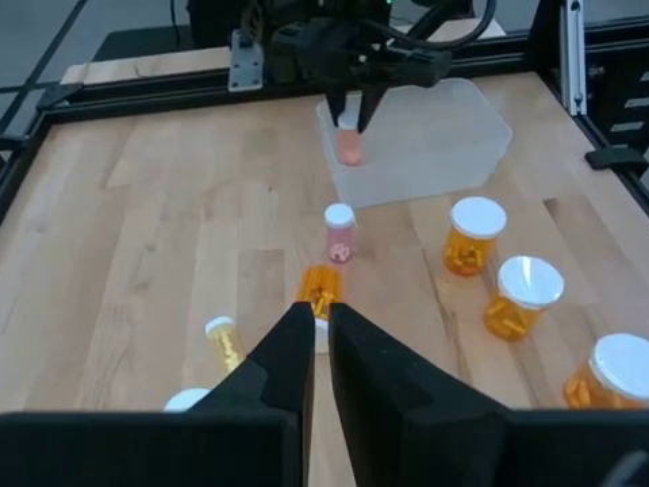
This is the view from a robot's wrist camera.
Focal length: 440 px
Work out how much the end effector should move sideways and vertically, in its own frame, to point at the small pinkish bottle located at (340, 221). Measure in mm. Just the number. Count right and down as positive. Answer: [41, 58]
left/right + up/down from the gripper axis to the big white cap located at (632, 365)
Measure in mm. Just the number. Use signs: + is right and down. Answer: [217, 113]
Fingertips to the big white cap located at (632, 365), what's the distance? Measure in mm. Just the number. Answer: 283
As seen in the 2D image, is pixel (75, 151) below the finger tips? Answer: no
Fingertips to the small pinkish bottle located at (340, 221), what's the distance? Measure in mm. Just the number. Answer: 294
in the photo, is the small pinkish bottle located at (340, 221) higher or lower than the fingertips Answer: higher
